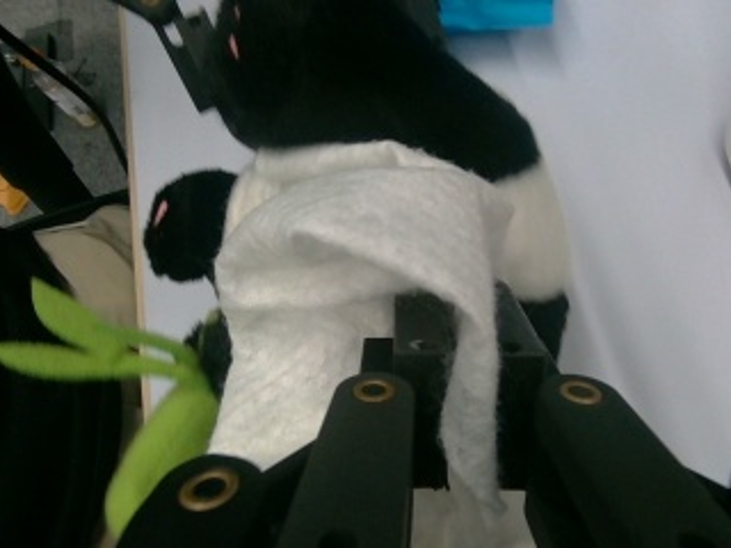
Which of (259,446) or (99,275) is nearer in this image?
(259,446)

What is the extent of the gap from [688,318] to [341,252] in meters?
0.208

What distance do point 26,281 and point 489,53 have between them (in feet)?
1.102

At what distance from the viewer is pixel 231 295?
0.097m

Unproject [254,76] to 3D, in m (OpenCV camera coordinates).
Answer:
(-0.031, -0.056, 0.141)

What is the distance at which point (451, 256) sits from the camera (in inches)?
3.30

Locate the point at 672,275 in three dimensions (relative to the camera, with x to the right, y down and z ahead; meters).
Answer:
(0.149, 0.001, 0.231)

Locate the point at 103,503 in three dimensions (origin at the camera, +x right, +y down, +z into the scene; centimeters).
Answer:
(-17.1, 15.0, 33.4)

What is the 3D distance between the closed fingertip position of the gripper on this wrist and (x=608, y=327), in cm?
15.3

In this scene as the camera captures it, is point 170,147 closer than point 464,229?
No

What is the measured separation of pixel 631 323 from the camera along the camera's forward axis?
0.743ft

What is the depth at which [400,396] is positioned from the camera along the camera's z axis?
0.228ft

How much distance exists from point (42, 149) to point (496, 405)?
552 millimetres

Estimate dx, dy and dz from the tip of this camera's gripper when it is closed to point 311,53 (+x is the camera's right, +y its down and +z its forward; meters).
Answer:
(-0.031, -0.067, 0.025)

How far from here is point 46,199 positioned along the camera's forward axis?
54.6cm

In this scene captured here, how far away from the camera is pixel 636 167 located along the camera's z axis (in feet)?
0.832

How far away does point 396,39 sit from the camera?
13.9 centimetres

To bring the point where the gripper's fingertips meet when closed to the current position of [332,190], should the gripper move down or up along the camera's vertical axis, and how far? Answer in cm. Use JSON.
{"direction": "up", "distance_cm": 2.2}

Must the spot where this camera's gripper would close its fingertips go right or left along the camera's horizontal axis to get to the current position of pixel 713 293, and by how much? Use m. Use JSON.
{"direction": "right", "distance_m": 0.150}

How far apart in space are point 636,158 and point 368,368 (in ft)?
0.774

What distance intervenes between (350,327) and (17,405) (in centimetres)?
29.9

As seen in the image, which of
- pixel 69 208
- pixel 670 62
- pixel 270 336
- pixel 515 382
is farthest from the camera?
pixel 69 208

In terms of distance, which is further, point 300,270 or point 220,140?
point 220,140

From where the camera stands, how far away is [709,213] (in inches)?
9.43

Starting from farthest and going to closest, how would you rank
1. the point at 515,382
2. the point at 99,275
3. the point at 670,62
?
1. the point at 99,275
2. the point at 670,62
3. the point at 515,382

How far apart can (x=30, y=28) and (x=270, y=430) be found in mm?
1619

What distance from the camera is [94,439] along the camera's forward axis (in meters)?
0.333
